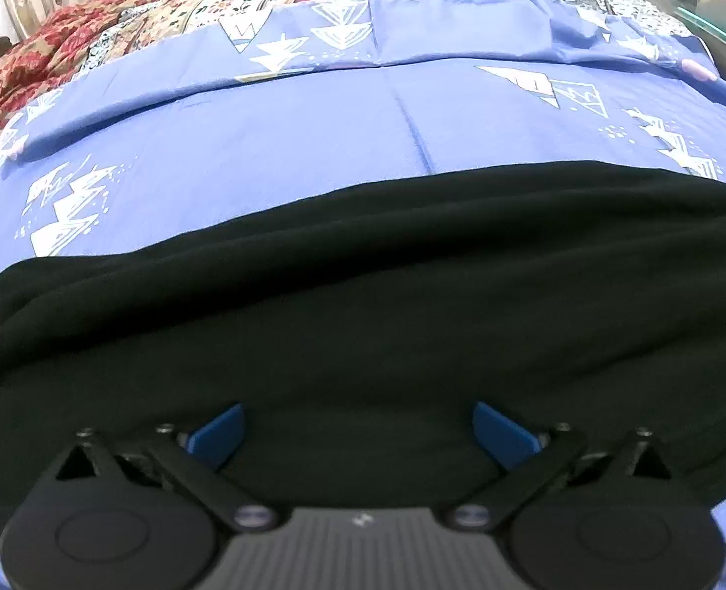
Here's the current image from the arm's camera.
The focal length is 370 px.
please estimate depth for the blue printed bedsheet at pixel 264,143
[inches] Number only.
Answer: 11.2
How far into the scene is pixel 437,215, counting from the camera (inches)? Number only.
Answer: 6.5
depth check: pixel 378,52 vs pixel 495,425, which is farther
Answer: pixel 378,52
